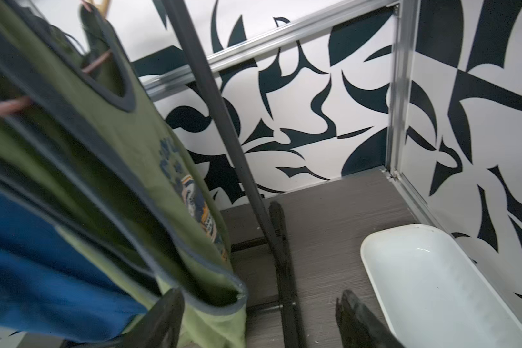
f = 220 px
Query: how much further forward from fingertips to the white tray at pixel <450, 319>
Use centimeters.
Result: Roughly 16.4 centimeters.
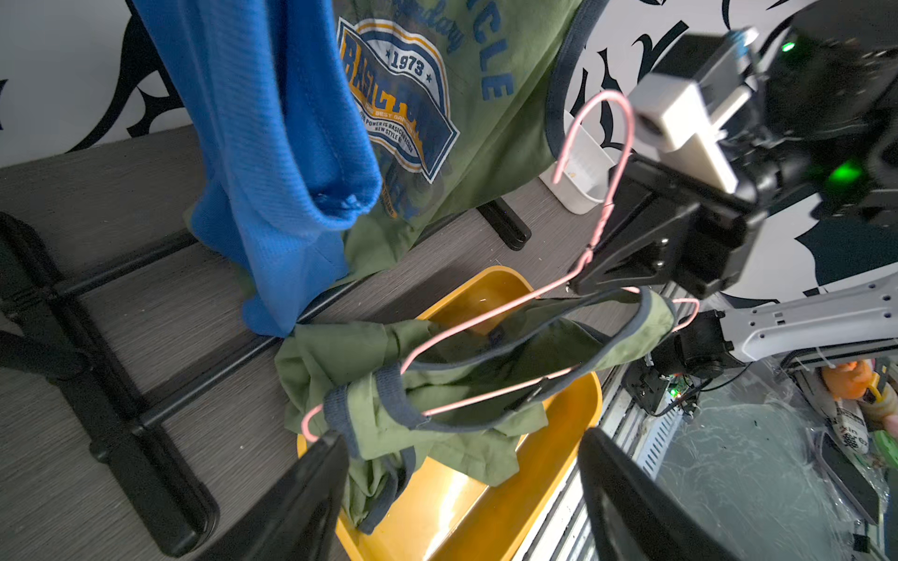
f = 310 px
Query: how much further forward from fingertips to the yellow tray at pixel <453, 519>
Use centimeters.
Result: Roughly 14.9 centimeters.
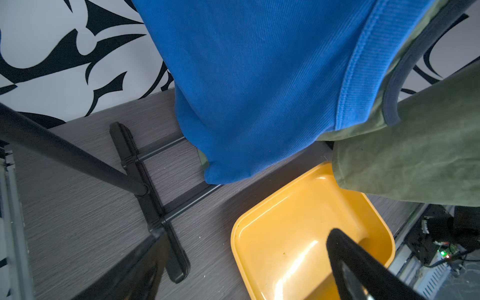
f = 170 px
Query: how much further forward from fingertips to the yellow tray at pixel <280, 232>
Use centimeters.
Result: Roughly 22.0 centimeters.
